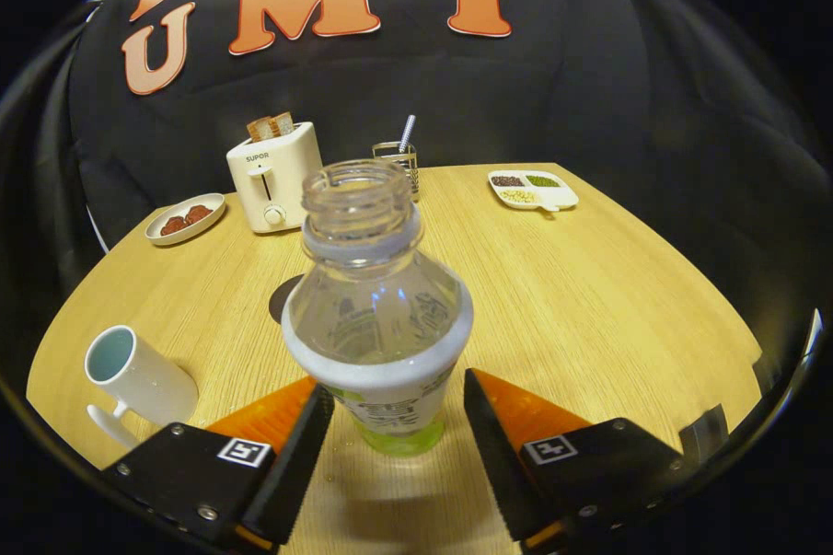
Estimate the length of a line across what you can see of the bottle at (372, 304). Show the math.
True span ≈ 6.4 cm
Endpoints: (293, 290), (472, 322)
Apparent span = sqrt((472 - 293)^2 + (322 - 290)^2) = 182 px
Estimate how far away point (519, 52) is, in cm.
50.0
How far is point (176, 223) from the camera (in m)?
0.50
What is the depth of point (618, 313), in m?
0.27
